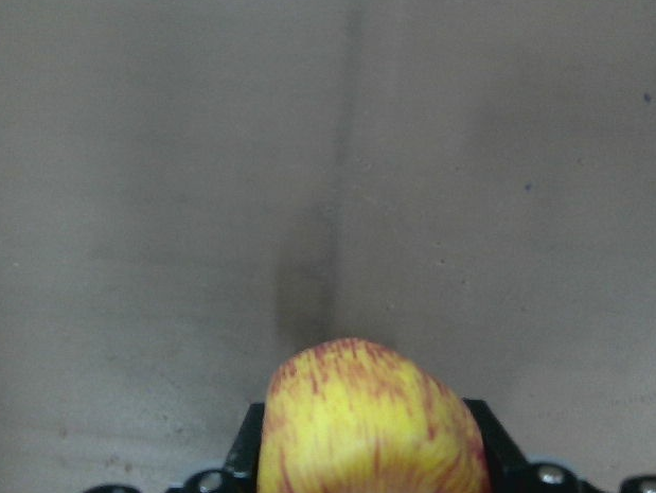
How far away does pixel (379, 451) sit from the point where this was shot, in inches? I'd estimate 4 inches.
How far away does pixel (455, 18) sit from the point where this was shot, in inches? I'd estimate 6 inches.
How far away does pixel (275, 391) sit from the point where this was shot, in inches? I'd estimate 5 inches.
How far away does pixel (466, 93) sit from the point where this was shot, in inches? I'd estimate 6 inches.
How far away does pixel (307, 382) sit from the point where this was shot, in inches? I'd estimate 5 inches.
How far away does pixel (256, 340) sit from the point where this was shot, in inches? I'd estimate 7 inches.
